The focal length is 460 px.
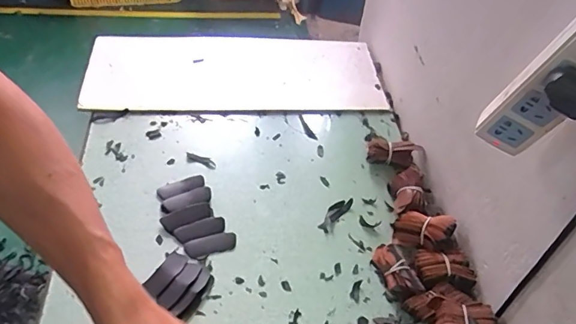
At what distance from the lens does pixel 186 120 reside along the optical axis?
783 millimetres

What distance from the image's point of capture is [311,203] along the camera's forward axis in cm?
70.4

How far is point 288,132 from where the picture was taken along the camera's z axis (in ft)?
2.600

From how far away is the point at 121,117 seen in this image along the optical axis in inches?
30.13

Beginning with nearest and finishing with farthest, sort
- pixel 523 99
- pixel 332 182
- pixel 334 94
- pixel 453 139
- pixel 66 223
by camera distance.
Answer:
pixel 66 223 → pixel 523 99 → pixel 453 139 → pixel 332 182 → pixel 334 94

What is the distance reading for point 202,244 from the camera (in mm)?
635

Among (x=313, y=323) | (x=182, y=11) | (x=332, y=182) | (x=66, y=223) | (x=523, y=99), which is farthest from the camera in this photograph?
(x=182, y=11)

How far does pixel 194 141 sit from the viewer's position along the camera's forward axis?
756 mm

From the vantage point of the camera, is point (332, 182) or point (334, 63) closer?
point (332, 182)

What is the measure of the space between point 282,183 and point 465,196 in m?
0.268

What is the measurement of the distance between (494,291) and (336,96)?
1.466 feet

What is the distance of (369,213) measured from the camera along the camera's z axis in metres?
0.707

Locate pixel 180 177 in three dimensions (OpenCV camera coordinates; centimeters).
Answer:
(-16.3, 2.4, 70.3)

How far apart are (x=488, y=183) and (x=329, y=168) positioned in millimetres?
253

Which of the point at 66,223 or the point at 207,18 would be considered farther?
the point at 207,18

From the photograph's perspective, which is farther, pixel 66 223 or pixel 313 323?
pixel 313 323

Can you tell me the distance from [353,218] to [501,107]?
1.003ft

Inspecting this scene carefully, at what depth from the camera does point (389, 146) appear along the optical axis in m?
0.750

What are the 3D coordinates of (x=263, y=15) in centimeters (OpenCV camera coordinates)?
(-12.4, -72.9, 230.6)

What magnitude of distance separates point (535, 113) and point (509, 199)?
0.146m

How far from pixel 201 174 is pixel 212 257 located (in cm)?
14.4

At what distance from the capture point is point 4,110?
0.345 m

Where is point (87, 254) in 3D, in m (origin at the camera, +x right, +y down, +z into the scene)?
(-0.145, 0.066, 0.333)
